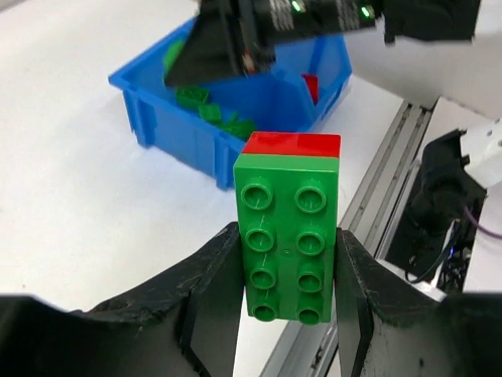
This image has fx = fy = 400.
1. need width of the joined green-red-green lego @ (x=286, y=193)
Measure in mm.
30 millimetres
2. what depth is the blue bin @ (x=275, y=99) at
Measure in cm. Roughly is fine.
59 centimetres
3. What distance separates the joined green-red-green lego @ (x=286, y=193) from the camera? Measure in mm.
120 millimetres
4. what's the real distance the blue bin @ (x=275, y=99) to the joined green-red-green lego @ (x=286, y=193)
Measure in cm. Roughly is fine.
49 centimetres
